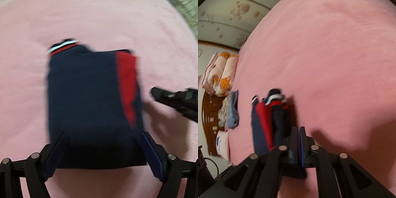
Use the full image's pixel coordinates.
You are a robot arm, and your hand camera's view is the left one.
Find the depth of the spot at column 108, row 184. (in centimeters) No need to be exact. 17 centimeters
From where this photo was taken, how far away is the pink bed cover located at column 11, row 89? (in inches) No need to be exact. 8 inches
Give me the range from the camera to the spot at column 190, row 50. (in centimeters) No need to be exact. 29 centimeters
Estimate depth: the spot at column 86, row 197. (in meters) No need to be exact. 0.16 meters
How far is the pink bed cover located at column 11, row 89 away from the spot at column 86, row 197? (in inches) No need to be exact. 11 inches
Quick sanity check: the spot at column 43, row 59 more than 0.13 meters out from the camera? yep
